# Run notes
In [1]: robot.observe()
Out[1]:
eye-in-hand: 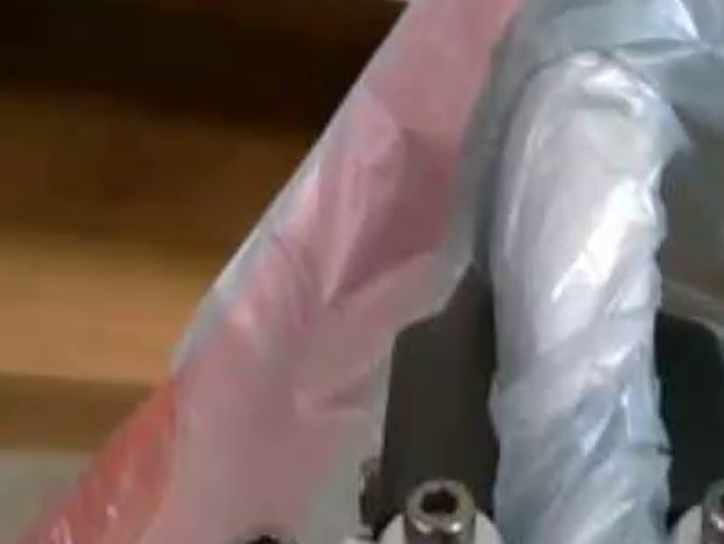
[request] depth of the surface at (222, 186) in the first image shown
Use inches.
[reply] 24.4
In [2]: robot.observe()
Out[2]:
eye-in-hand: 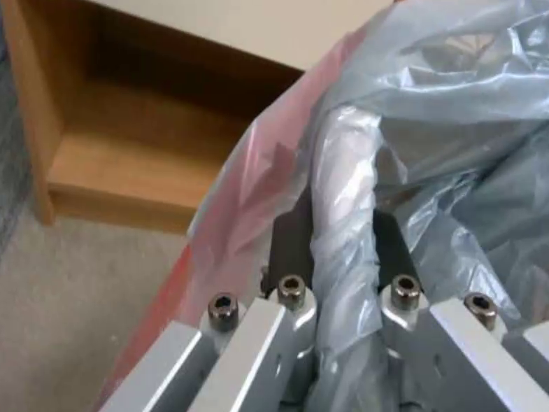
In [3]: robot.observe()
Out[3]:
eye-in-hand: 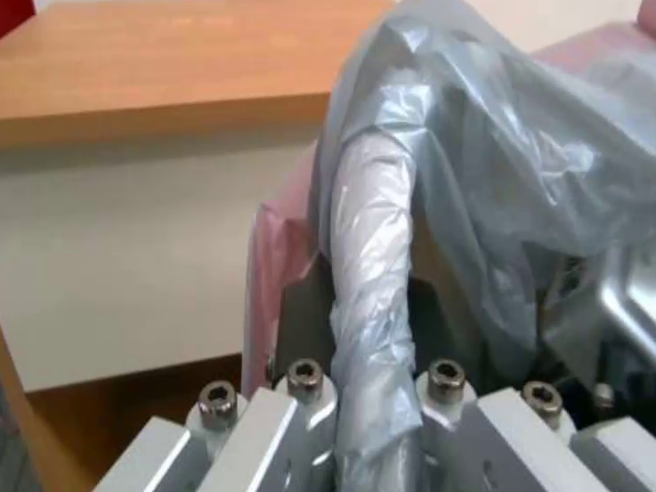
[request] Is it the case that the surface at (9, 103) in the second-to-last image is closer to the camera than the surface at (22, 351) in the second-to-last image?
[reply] no
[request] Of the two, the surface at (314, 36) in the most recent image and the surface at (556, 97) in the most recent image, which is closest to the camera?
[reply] surface at (556, 97) in the most recent image
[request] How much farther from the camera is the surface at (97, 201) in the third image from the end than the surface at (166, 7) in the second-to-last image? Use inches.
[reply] 9.4
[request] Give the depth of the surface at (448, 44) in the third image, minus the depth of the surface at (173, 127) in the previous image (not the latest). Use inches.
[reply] -19.1
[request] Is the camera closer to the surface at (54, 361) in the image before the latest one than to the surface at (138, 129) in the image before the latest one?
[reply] yes
